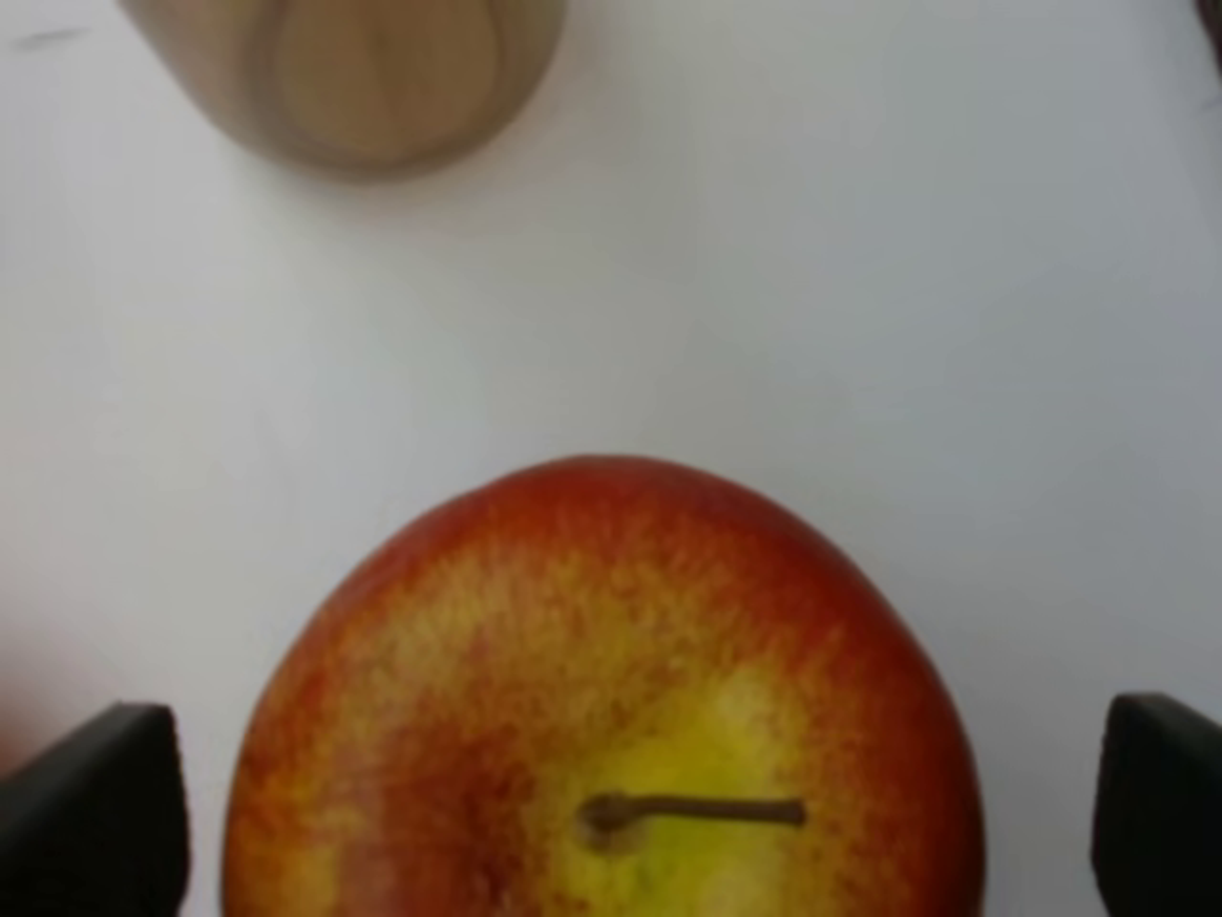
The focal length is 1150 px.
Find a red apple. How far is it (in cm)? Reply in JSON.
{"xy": [602, 709], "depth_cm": 10.4}
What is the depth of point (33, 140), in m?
0.185
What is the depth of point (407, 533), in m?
0.113
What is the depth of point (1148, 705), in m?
0.115
